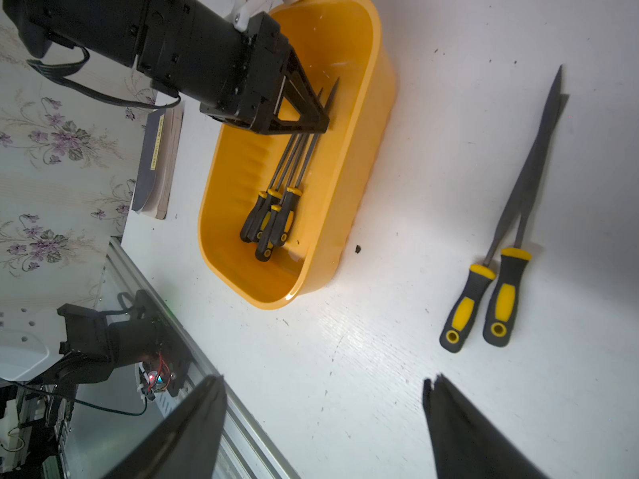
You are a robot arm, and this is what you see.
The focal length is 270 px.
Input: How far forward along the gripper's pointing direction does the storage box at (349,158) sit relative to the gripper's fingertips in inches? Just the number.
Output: 5.4
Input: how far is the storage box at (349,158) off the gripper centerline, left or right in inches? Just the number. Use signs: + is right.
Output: 0.8
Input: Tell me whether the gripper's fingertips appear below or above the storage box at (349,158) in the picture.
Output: below
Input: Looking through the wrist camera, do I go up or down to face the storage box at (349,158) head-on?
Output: up
